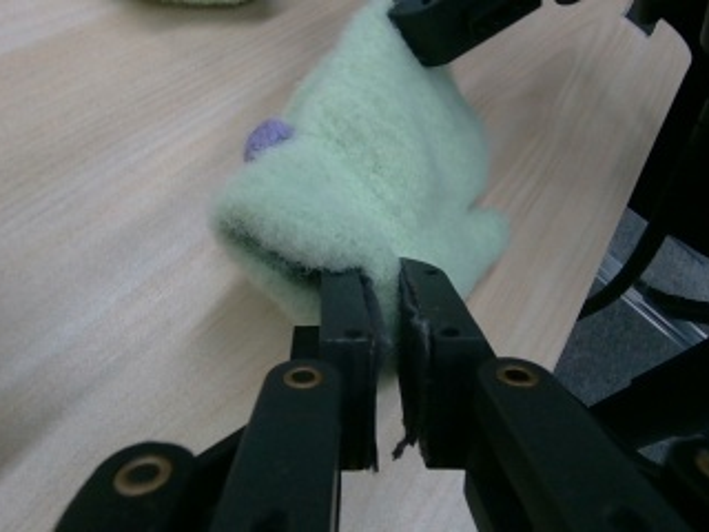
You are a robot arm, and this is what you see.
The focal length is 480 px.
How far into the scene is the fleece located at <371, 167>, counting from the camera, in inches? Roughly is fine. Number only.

5

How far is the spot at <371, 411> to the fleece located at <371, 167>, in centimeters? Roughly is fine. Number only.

7

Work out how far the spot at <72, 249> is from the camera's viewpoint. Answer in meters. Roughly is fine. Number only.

0.12

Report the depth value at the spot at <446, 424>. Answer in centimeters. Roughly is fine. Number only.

7

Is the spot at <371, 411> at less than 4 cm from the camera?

No.

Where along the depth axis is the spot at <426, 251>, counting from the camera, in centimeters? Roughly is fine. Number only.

12

